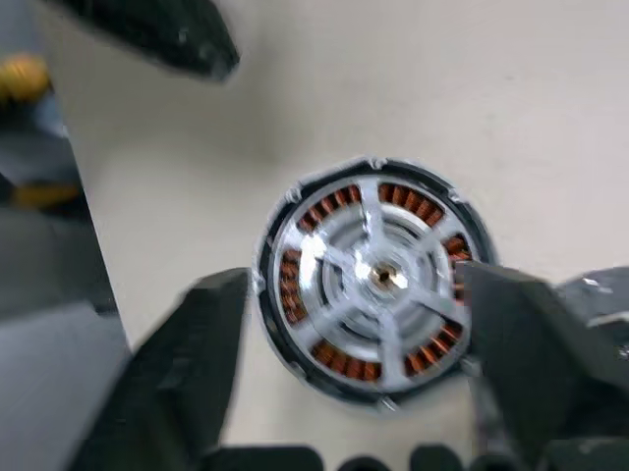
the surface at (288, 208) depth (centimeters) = 16
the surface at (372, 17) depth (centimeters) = 20
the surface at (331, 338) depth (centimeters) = 15
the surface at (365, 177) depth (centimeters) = 16
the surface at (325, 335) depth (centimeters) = 15
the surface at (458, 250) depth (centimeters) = 16
